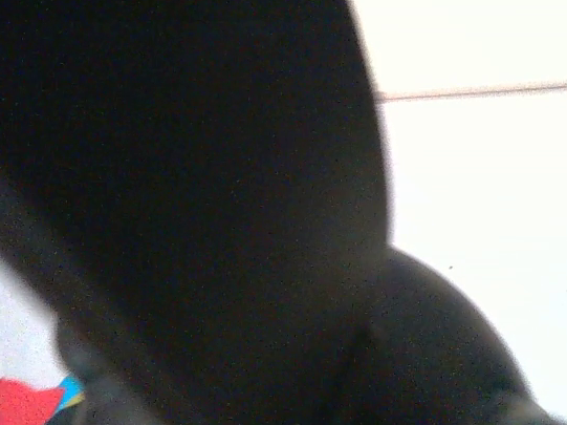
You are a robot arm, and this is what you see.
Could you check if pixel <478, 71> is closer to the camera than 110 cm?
Yep.
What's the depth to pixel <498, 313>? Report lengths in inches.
12.0 in.
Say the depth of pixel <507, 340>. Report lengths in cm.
29.2 cm.
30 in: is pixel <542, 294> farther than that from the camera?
Nope.
